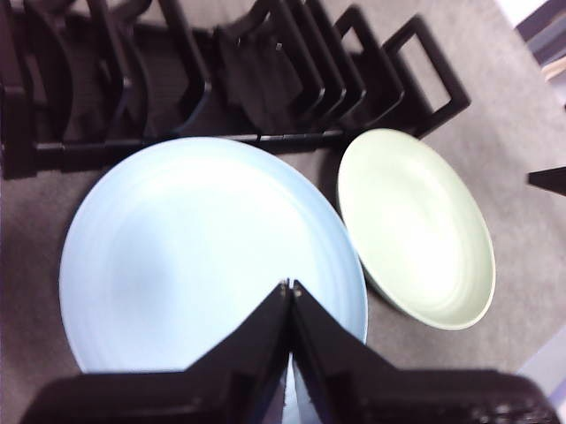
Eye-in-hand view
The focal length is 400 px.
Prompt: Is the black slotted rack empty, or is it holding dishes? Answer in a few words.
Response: It looks empty.

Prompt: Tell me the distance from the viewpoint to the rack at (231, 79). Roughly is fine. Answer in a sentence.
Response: The camera is 331mm from the rack at (231, 79).

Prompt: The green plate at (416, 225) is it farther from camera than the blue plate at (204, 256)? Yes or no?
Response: Yes

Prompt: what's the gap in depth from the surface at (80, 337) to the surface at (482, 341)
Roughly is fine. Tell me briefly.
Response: About 173mm further away.

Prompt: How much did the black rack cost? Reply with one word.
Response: Unknown

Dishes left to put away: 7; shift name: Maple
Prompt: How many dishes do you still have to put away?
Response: I have 7 dishes left to put away.

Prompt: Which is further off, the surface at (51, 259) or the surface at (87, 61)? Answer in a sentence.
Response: The surface at (87, 61) sits farther back.

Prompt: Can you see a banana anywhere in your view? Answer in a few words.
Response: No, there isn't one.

